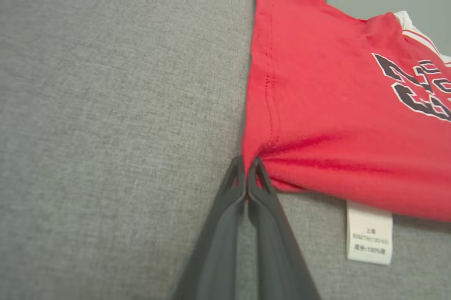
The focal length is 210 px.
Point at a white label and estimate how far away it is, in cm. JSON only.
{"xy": [369, 220], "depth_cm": 11.4}
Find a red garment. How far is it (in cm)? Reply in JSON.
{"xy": [381, 129], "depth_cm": 15.3}
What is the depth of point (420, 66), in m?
0.263
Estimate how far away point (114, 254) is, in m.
0.078
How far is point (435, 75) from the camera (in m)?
0.262
